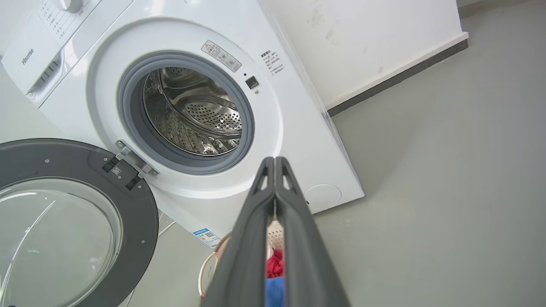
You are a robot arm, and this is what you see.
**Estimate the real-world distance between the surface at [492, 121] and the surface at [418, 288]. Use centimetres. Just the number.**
53.6

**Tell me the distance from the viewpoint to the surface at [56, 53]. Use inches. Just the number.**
17.4

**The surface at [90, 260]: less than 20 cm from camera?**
no

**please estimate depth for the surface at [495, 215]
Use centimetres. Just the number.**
43.7

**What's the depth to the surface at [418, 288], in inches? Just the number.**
16.8

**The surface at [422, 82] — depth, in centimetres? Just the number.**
90.6

